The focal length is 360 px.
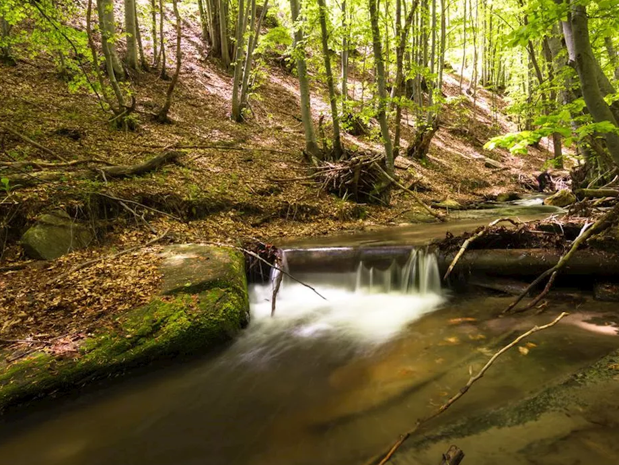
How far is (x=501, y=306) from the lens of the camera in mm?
5053

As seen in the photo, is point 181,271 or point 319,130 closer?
point 181,271

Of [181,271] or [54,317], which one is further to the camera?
[181,271]

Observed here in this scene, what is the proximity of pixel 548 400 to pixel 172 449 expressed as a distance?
9.95ft

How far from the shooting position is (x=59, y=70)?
12.7 m

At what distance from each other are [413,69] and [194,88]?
9.74 metres

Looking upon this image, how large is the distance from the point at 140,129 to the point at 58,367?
911cm

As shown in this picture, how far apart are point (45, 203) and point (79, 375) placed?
3881 mm

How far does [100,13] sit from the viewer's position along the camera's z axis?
10.0 metres

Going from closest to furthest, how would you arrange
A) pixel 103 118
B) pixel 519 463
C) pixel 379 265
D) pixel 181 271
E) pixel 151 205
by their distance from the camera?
pixel 519 463 < pixel 181 271 < pixel 379 265 < pixel 151 205 < pixel 103 118

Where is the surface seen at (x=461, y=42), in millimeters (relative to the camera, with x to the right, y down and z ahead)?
(10170, -12561, 23170)

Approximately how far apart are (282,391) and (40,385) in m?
2.25

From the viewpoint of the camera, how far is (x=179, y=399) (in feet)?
12.2

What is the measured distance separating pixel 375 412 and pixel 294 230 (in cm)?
612

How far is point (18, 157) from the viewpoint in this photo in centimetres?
762

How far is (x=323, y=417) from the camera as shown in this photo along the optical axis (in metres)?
3.23

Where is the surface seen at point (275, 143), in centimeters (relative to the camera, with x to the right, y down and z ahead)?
(-120, -330, 1366)

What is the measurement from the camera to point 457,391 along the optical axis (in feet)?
10.6

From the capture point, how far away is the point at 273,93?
1873 cm

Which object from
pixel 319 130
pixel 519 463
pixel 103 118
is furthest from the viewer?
pixel 319 130

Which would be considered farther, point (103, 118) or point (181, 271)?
point (103, 118)

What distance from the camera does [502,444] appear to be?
7.67 ft

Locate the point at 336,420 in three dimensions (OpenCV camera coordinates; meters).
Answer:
(0.25, 1.65, 3.14)
